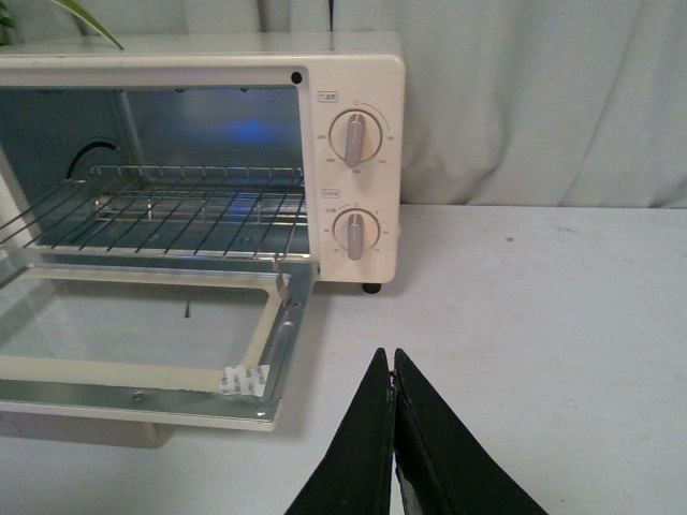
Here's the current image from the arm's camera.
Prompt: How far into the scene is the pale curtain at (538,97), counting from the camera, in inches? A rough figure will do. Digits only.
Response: 18

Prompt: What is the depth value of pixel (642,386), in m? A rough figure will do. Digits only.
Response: 0.30

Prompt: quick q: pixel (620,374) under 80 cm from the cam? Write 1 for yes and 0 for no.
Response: 1

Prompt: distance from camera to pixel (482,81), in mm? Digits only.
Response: 452

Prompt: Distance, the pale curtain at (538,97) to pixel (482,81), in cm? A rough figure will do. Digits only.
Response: 6

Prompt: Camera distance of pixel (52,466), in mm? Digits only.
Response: 248

